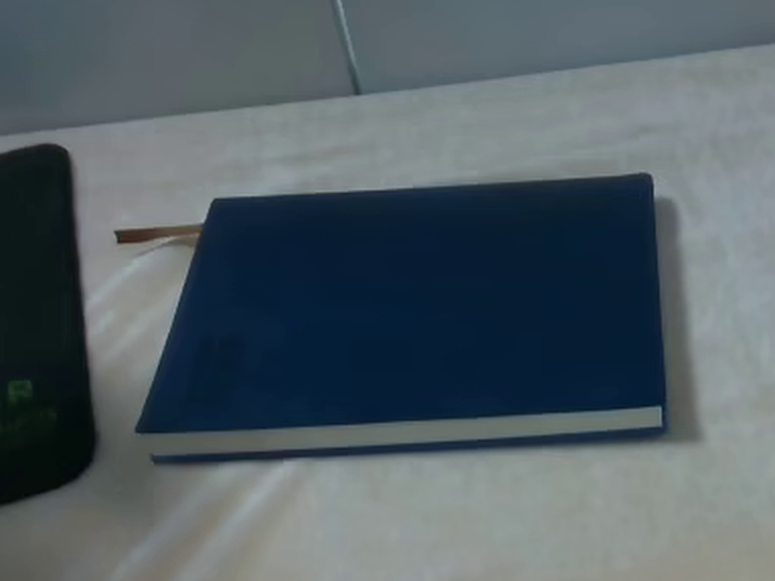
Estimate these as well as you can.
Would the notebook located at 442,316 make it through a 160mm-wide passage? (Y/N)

N

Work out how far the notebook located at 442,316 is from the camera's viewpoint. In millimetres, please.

Its depth is about 521mm.

